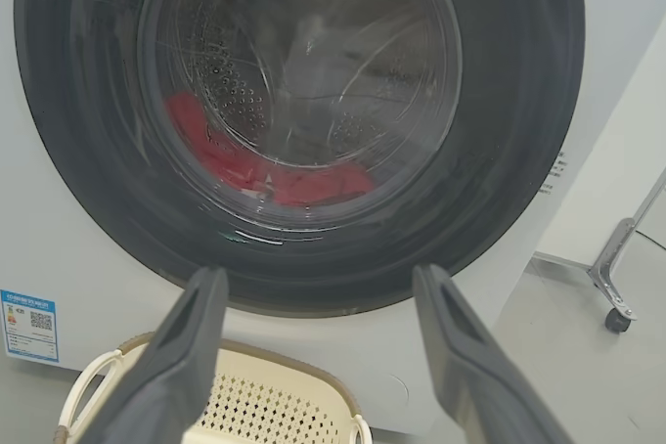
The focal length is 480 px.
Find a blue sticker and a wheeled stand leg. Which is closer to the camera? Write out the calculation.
Blue sticker: at (30, 329), depth ≈ 54.9 cm
Wheeled stand leg: at (621, 316), depth ≈ 102.2 cm
Depths: 54.9 < 102.2
Closer to the camera: blue sticker
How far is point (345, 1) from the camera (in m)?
0.410
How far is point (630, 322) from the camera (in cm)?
101.5
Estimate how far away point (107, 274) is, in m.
0.505
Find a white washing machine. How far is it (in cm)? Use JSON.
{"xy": [308, 42], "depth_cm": 43.8}
